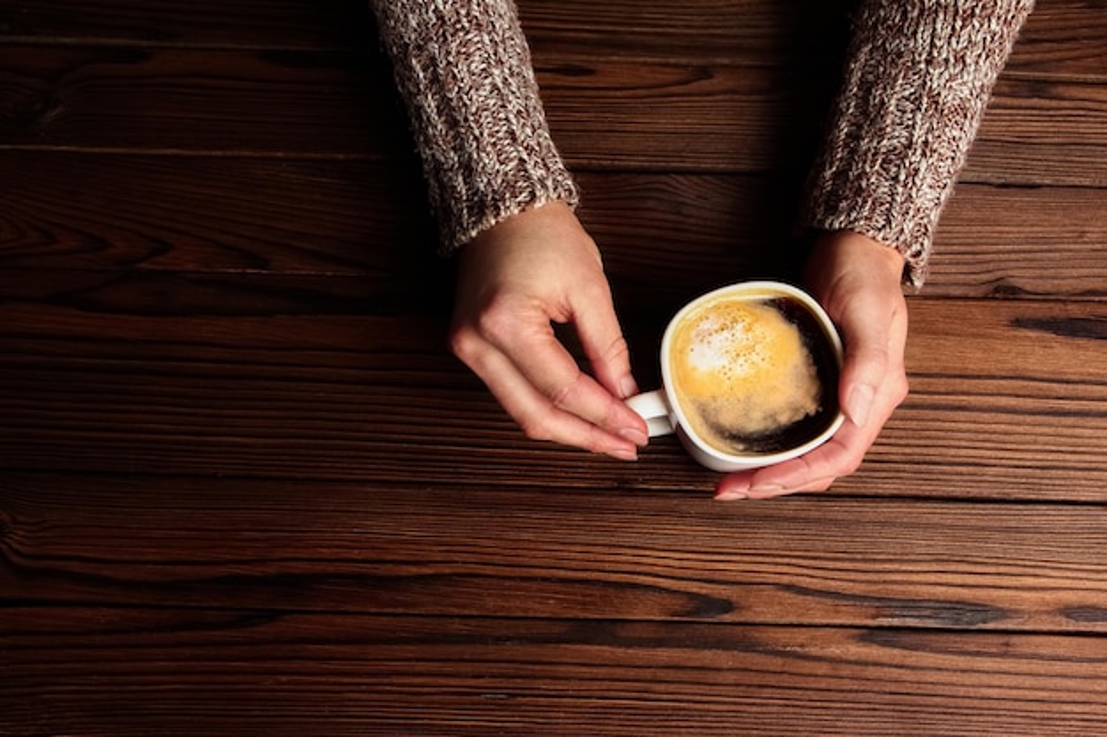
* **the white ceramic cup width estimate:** 9 cm
